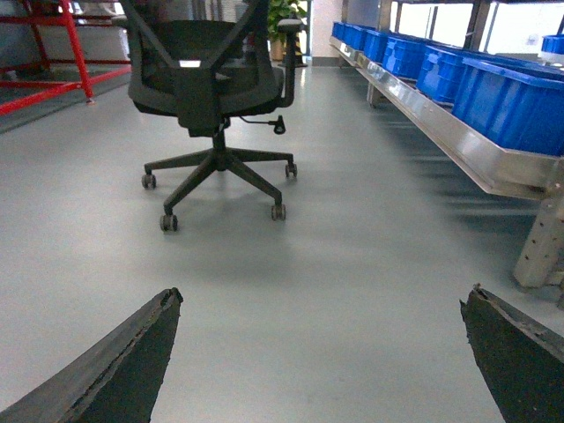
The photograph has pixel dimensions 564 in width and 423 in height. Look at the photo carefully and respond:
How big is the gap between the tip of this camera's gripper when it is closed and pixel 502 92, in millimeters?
954

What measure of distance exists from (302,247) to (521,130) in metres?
0.644

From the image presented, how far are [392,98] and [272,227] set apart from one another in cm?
85.4

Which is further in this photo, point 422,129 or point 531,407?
point 422,129

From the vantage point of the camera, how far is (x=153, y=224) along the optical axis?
1.212m

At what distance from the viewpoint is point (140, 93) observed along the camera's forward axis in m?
1.066

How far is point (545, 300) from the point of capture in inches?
35.87

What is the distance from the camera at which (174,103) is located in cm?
103.2

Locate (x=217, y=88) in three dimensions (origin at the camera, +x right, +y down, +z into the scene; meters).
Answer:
(-0.203, -0.374, 1.002)

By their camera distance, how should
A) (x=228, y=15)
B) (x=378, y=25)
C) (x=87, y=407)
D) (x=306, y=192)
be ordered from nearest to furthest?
(x=87, y=407), (x=228, y=15), (x=306, y=192), (x=378, y=25)

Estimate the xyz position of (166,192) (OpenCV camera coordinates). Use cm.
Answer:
(-49.3, -10.8, 141.9)

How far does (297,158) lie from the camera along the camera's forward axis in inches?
68.73

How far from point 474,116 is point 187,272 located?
2.979ft

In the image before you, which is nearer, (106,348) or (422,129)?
(106,348)

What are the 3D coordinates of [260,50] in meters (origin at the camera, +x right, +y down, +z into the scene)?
(-0.082, -0.498, 1.031)

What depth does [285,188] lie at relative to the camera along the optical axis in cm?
145.9

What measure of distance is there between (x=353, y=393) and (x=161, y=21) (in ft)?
3.472

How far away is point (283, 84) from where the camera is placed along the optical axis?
4.083 ft

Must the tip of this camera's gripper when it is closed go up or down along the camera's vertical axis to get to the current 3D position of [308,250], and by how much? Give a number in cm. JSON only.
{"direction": "down", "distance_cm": 7.4}

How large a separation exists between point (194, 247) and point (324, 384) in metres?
0.590

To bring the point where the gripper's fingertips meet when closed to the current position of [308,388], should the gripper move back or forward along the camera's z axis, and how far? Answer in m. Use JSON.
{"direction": "forward", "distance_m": 0.597}

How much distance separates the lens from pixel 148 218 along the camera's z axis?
1.241 m

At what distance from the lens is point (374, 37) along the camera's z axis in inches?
77.78

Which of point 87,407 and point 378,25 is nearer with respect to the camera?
point 87,407

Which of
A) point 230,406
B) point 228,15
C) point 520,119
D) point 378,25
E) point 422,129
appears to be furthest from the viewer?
point 378,25

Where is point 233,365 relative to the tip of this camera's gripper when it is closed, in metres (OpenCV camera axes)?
(-0.125, 0.285, 0.639)

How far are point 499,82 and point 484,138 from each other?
0.476 ft
